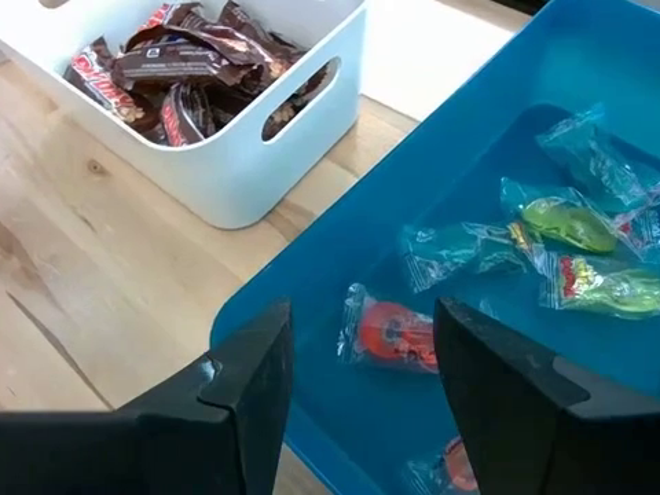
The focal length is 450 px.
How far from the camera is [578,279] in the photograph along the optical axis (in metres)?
0.205

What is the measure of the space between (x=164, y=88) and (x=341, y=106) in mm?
112

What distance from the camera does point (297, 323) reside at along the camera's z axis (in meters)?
0.210

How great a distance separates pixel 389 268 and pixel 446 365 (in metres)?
0.128

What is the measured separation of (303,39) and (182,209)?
130mm

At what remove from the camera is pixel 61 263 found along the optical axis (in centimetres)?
25.3

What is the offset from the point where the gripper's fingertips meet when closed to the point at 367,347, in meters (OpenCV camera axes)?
(0.006, 0.028, 0.099)

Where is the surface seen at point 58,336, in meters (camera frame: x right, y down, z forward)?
(-0.141, 0.046, 0.233)

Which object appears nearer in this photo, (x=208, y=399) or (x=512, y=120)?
(x=208, y=399)

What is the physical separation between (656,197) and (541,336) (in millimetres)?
90

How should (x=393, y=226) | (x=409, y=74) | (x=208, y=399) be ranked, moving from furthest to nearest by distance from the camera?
(x=409, y=74) → (x=393, y=226) → (x=208, y=399)

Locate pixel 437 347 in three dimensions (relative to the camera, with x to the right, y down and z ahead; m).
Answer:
(0.025, 0.023, 0.105)

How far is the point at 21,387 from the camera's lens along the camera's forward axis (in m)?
0.222

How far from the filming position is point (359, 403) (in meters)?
0.203

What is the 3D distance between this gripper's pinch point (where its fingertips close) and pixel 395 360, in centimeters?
10.3

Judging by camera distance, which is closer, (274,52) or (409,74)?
(274,52)

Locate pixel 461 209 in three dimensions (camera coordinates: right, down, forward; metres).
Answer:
(0.071, -0.020, 0.241)

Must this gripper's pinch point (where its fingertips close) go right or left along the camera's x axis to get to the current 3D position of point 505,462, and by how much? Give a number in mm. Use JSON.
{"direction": "right", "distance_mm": 18}

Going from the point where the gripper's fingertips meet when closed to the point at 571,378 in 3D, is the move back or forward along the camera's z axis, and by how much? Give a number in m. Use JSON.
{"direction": "back", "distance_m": 0.041}

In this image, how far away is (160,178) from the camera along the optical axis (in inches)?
9.40

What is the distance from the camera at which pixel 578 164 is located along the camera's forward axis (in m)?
0.238

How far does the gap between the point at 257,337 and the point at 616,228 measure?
196 mm

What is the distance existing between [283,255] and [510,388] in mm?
106

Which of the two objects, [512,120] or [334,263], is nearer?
[334,263]

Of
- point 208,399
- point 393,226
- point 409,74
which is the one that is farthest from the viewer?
point 409,74

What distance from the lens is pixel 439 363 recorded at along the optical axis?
10.4 centimetres

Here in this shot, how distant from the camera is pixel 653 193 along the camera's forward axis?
0.706 feet
